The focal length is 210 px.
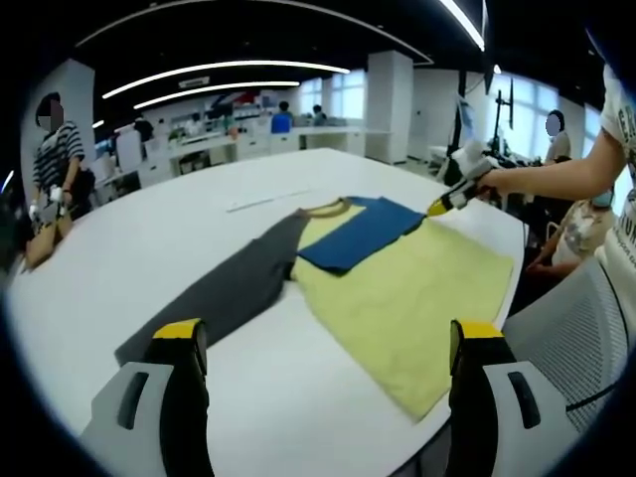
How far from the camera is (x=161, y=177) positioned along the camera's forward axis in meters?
1.625

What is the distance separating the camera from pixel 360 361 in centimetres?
19.0

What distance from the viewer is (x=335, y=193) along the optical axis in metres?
0.589

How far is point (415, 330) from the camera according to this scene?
21.9cm

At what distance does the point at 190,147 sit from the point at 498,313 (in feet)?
9.081

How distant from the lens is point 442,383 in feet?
0.509

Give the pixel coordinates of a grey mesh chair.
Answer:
[567,328]

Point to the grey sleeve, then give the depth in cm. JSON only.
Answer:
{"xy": [224, 293], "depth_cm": 26.2}

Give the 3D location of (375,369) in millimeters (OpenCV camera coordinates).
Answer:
(49, 138, 181)

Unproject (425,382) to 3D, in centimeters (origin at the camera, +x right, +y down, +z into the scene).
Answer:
(10.2, 15.3, 16.0)

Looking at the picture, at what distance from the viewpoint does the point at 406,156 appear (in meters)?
4.268

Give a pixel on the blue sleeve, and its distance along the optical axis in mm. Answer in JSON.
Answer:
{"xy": [363, 233], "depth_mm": 398}

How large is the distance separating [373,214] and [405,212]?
82 mm

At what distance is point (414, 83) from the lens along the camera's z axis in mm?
3778

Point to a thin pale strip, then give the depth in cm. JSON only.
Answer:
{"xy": [263, 202], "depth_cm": 52.9}

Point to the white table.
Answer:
(119, 257)

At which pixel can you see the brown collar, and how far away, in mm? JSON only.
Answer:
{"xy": [323, 210], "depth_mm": 484}

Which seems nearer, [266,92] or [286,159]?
[286,159]

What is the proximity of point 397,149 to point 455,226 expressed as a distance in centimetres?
421.5

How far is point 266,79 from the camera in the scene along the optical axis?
16.074 feet

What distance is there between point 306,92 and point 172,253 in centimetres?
681.1

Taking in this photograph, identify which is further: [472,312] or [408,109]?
[408,109]

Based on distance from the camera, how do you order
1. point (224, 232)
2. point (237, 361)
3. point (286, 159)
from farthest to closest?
point (286, 159) > point (224, 232) > point (237, 361)
